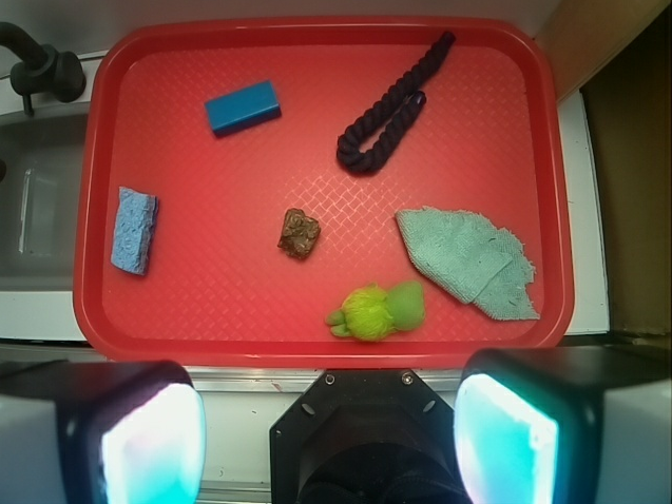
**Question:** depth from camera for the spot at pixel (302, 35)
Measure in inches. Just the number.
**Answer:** 12.2

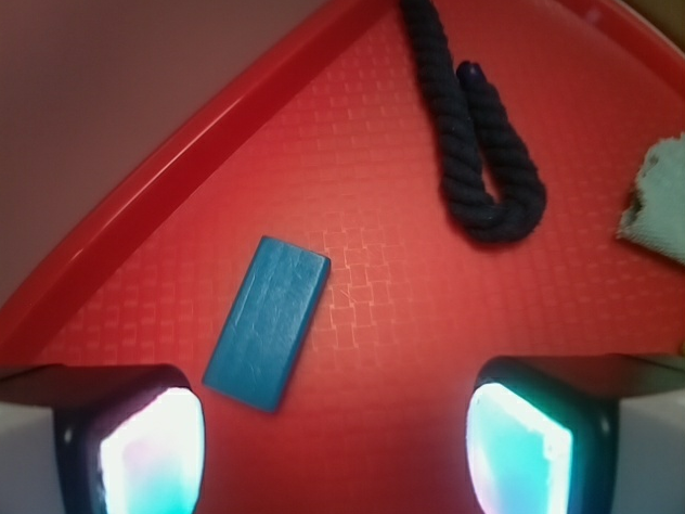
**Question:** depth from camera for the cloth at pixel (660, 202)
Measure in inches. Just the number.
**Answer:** 6.5

